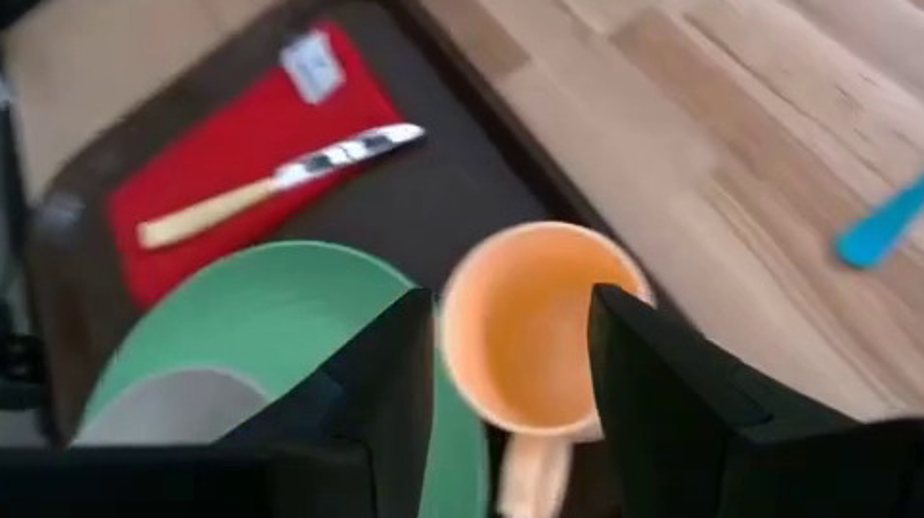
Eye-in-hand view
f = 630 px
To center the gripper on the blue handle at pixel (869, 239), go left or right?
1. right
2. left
1
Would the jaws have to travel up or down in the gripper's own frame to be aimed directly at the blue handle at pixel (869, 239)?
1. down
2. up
1
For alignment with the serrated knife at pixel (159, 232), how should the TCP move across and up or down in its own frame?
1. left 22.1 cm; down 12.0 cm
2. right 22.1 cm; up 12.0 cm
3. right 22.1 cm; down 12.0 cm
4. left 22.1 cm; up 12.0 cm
1
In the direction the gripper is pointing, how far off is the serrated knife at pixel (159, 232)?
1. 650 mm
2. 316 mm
2
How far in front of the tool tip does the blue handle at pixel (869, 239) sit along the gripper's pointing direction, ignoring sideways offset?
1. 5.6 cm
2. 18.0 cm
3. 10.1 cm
2
